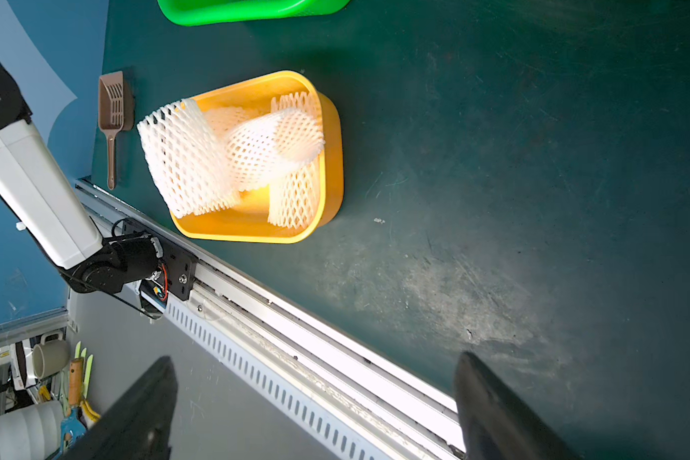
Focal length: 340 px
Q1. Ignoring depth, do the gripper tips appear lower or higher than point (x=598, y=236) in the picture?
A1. Lower.

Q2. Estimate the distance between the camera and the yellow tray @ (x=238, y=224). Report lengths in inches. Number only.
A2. 16.7

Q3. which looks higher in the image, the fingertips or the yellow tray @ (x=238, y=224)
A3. The yellow tray @ (x=238, y=224).

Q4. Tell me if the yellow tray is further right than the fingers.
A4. No.

